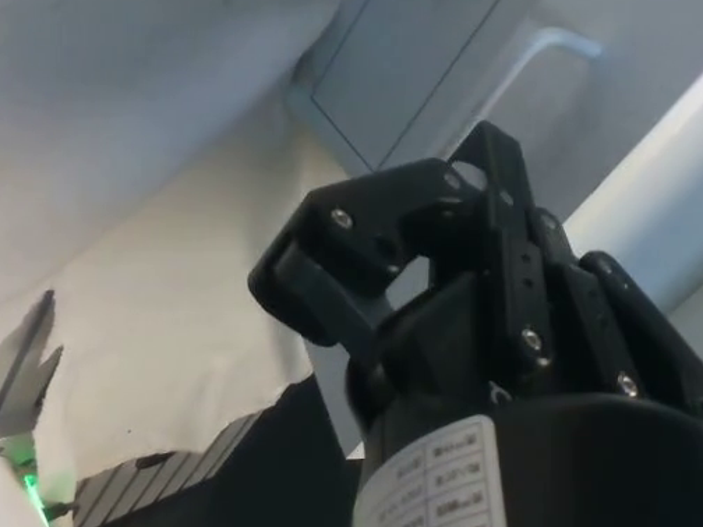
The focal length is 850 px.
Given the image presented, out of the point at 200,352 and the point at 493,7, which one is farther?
the point at 200,352

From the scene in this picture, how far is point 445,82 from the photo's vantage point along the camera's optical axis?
51.3cm

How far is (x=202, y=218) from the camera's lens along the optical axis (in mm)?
660

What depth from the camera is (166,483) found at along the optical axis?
1115 mm

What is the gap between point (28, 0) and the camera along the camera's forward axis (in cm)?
42.0

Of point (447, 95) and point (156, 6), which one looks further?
point (447, 95)

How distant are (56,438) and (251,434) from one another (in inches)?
19.20

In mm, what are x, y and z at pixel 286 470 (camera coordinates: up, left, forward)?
(-305, 95, 1243)

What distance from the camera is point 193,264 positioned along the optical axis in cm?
70.4

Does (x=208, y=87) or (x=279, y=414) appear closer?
(x=208, y=87)

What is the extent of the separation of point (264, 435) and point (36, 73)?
2.708 feet

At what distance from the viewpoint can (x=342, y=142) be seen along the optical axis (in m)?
0.574

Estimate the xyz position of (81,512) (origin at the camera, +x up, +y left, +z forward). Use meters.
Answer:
(-0.294, 0.317, 1.007)

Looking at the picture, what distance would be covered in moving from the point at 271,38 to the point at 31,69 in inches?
5.80

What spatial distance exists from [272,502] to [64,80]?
870 millimetres

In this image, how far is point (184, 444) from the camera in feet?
3.229

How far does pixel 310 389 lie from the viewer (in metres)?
1.204

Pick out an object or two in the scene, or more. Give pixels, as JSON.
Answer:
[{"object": "pale handle", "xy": [551, 35]}]
